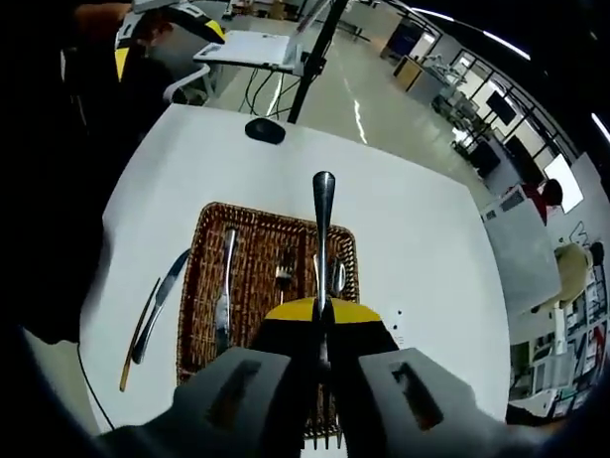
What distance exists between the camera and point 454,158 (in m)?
2.855

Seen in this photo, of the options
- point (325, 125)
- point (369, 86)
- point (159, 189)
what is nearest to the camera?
point (159, 189)

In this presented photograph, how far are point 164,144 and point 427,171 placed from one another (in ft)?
2.716

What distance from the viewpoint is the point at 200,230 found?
293 millimetres

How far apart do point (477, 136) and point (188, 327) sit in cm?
521.5

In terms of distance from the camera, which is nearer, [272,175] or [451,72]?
[272,175]

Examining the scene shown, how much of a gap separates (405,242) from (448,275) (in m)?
0.173

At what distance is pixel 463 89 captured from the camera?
130.49 inches

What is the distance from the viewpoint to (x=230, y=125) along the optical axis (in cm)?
46.0

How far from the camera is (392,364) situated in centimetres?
5.6

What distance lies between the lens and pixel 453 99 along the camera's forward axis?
3.585 metres

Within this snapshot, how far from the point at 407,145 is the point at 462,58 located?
443.5 cm

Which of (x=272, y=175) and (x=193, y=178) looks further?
(x=272, y=175)

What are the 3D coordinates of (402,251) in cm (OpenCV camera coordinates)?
(22.0, 5.6, 44.3)

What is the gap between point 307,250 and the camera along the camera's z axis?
0.353m

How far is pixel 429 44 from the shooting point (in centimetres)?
319.0

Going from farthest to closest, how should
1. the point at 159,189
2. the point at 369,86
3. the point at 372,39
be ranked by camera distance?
the point at 372,39
the point at 369,86
the point at 159,189

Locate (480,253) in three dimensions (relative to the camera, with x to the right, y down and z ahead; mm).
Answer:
(621, 108, 554)

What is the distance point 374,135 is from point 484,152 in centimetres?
272.1

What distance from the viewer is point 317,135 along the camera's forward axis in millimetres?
537

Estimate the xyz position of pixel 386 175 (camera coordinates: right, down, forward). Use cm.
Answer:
(23.1, -15.0, 55.2)

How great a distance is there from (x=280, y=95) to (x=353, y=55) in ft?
12.606

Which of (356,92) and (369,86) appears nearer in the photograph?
(356,92)
